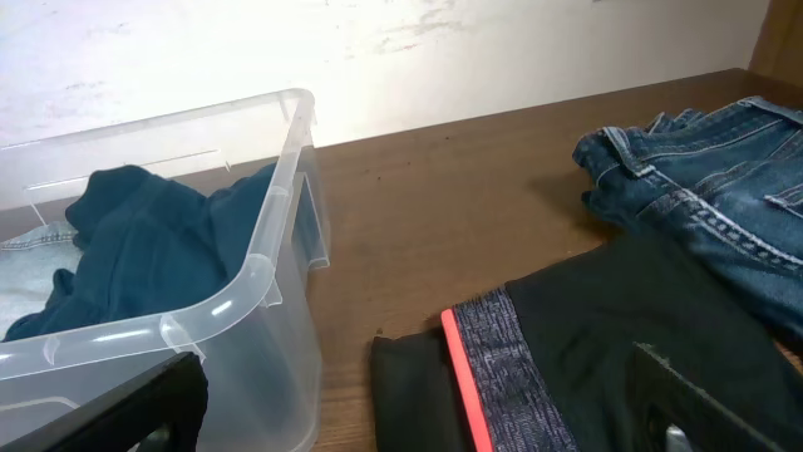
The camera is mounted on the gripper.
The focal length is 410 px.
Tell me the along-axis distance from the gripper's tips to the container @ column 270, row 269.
7.1 centimeters

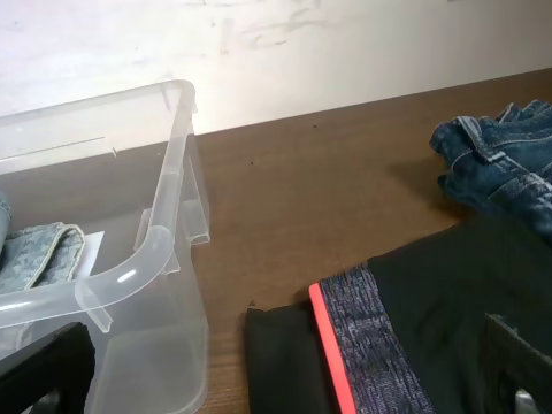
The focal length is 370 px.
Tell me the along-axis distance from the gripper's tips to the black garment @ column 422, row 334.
9.5 centimeters

